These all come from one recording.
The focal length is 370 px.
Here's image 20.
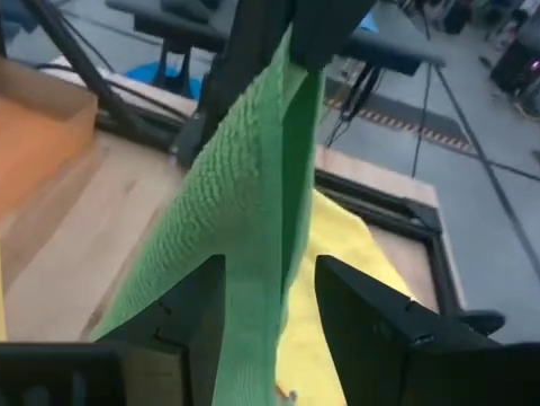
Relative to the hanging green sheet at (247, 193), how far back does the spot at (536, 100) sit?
~411.7 cm
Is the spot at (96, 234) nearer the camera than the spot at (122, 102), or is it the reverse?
the spot at (96, 234)
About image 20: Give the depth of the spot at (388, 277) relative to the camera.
~51.5 cm
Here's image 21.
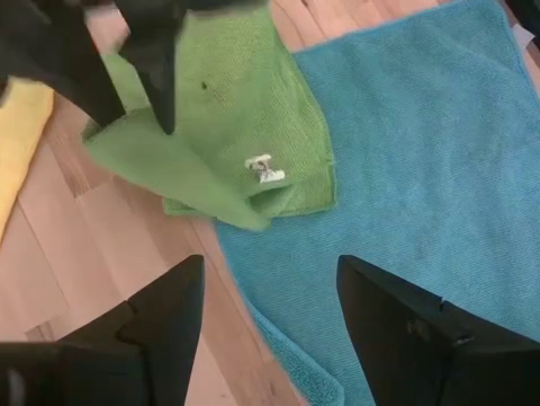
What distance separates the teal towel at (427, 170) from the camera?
~30.9 cm
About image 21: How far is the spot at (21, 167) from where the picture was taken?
~29.3 cm
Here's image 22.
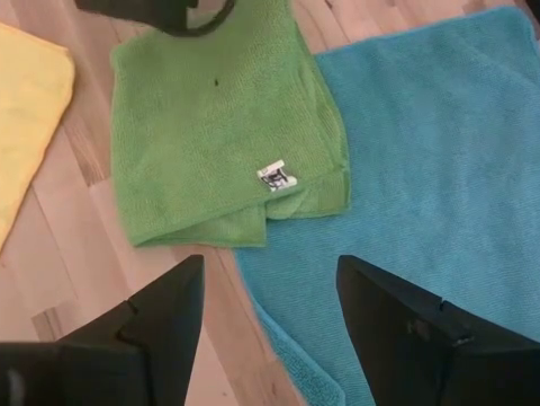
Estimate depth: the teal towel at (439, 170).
~30.8 cm
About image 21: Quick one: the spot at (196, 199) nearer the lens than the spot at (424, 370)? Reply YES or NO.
NO
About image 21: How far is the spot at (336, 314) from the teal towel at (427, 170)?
~13.7 cm
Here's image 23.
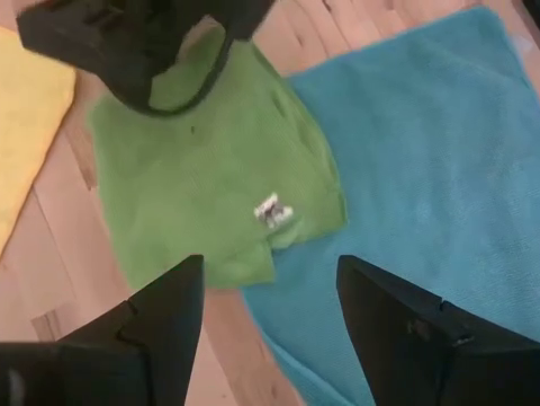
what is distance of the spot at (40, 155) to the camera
~29.8 cm
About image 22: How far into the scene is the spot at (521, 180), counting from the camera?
~30.9 cm
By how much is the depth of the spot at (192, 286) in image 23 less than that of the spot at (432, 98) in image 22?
22.9 cm
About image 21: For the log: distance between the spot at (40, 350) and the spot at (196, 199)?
~22.1 cm
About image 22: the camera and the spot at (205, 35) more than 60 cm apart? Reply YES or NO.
NO
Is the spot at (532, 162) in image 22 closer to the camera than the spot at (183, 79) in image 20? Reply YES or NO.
YES
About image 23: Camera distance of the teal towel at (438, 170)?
~30.9 cm
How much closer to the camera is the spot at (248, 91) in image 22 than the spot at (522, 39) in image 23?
4.3 cm
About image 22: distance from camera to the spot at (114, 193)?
~29.9 cm
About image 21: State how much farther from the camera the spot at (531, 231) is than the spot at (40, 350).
~27.3 cm
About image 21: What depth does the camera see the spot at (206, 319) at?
~29.0 cm
